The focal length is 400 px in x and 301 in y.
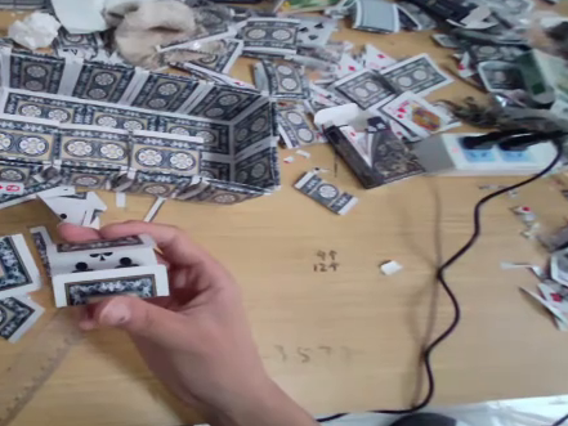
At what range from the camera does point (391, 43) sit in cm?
60.1

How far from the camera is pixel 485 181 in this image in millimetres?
585

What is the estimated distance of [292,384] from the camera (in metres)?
0.38

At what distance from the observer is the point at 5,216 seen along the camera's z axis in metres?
0.28

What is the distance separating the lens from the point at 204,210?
0.39 m

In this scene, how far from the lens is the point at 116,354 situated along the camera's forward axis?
0.30 meters

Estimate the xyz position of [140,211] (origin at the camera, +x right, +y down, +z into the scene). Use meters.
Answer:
(-0.115, 0.001, 0.345)

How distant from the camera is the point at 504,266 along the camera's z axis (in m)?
0.55

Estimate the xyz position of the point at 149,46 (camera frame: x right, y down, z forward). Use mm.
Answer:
(-121, -225, 390)

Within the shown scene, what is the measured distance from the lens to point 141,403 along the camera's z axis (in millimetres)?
300

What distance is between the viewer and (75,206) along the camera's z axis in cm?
31.4

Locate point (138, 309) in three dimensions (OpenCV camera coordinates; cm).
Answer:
(-6.3, 6.1, 18.8)
